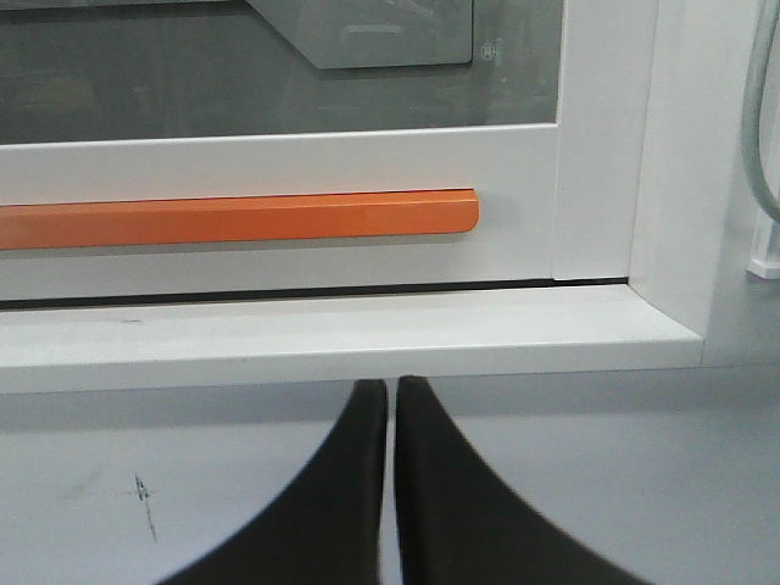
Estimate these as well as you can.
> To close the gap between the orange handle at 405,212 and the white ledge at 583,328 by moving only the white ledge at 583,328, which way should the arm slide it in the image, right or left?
left
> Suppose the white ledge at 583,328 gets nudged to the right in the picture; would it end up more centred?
no
